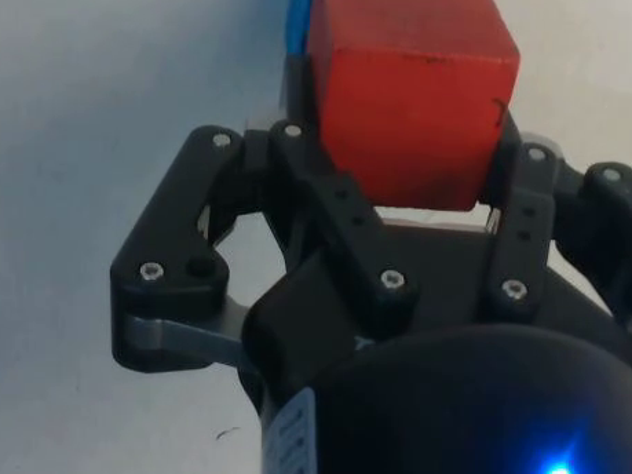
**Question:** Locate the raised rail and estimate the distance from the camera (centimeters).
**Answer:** No raised rail in view

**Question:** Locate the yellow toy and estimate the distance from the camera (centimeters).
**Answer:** No yellow toy in view

**Question:** Check whether the surface at (464, 361) lies at a greater depth than the surface at (251, 284). True or false?
**Answer:** False

